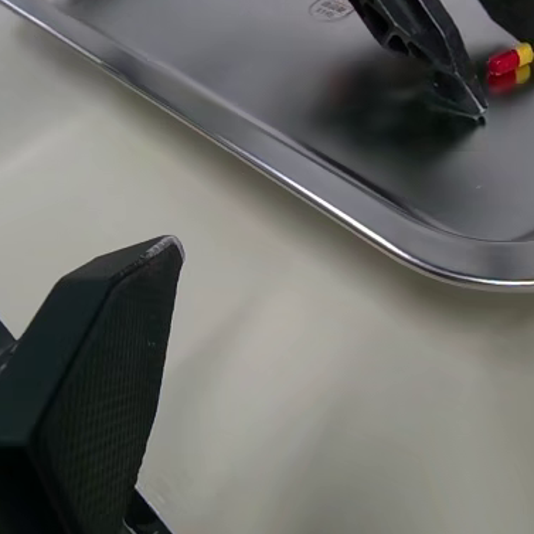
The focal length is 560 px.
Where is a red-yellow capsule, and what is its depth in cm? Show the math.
Pixel: (504, 63)
Opposite edges: (489, 70), (533, 50)
Size in pixels = √((533 − 489)² + (70 − 50)²) = 48 px
True size ≈ 1.8 cm
Depth = focal length × true size ÷ size in pixels = 560 × 1.8 ÷ 48 = 21.0 cm
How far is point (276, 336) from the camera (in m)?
0.152
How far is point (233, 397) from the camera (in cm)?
14.3
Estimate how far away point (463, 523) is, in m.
0.118
